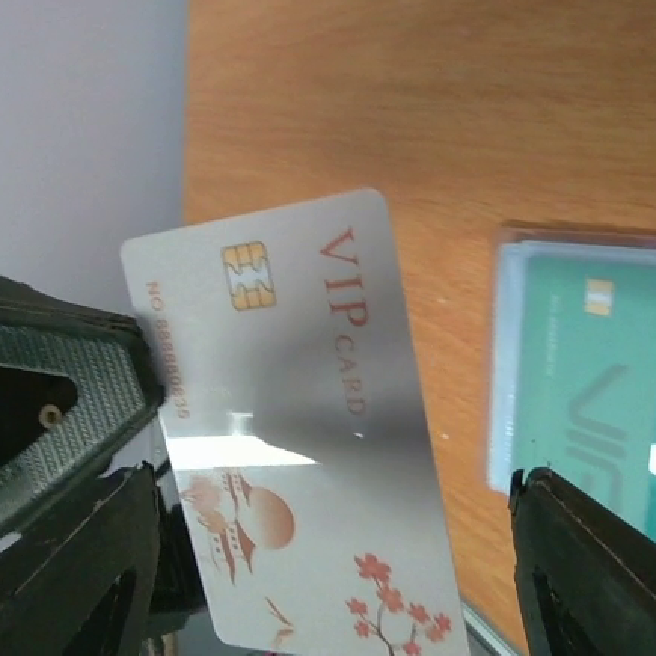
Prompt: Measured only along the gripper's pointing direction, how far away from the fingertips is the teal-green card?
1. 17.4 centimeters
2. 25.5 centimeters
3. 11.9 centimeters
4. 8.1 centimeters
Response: 4

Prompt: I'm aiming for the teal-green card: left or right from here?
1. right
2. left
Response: 1

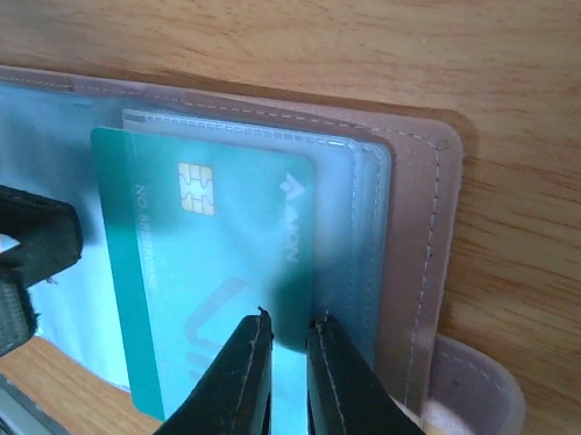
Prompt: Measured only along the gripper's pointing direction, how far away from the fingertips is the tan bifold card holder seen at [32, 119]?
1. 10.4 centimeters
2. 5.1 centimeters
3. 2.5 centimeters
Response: 2

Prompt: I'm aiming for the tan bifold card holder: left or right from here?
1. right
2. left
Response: 2

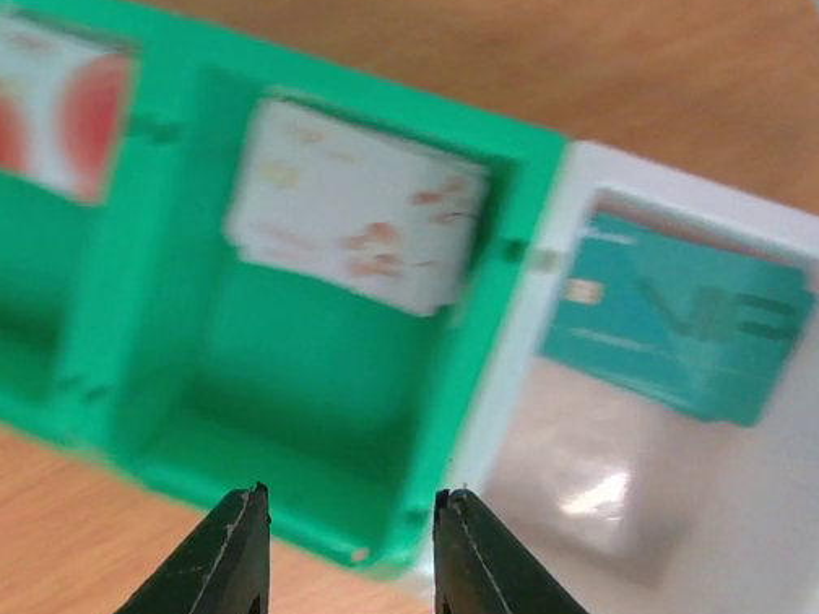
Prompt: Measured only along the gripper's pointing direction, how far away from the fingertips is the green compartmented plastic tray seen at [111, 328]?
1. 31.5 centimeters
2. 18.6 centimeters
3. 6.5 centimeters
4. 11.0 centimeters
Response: 4

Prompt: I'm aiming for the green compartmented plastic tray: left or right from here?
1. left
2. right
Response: 1

